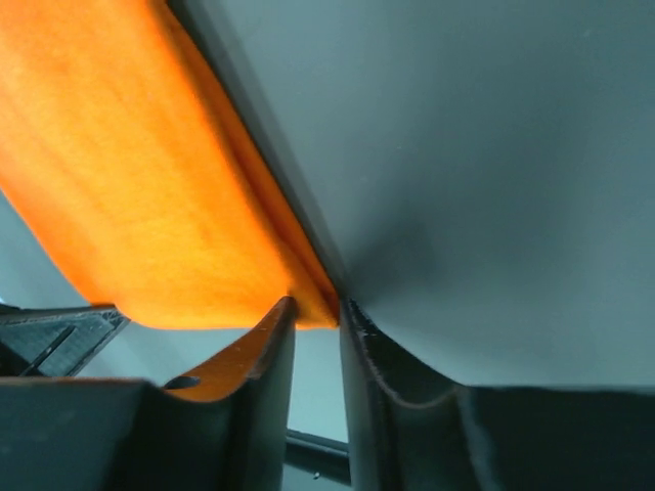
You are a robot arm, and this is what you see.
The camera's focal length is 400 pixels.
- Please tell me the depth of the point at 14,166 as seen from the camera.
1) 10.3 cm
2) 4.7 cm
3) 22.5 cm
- 3)
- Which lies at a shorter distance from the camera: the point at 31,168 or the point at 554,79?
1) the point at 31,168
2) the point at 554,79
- 2)
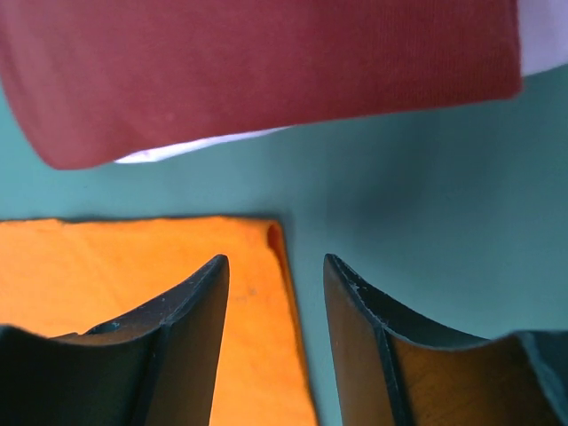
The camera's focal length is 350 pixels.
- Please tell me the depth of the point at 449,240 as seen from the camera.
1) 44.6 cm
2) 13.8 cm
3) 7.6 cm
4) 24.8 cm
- 2)
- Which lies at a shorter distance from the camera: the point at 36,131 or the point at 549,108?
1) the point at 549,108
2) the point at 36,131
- 1)
